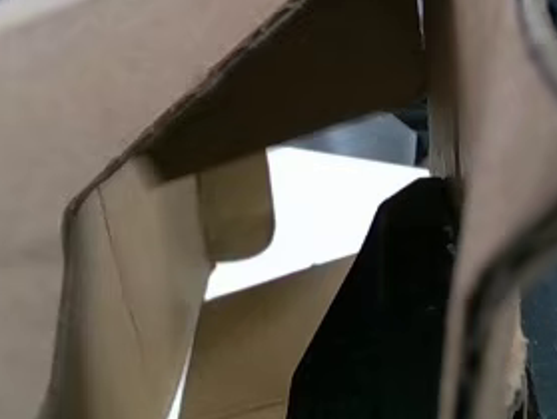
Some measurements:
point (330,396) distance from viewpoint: 6.6cm
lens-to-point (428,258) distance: 7.3cm
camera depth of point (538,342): 6.6cm
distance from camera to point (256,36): 6.1cm
